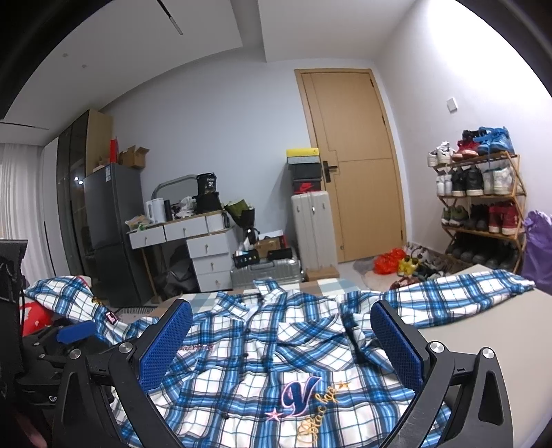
[INFO] more distant: the spot at pixel (456,143) or the spot at pixel (278,201): The spot at pixel (278,201).
[INFO] the spot at pixel (387,175) depth (from camera): 2.0 meters.
[INFO] distance between the spot at pixel (327,262) and the spot at pixel (343,85): 1.9 meters.
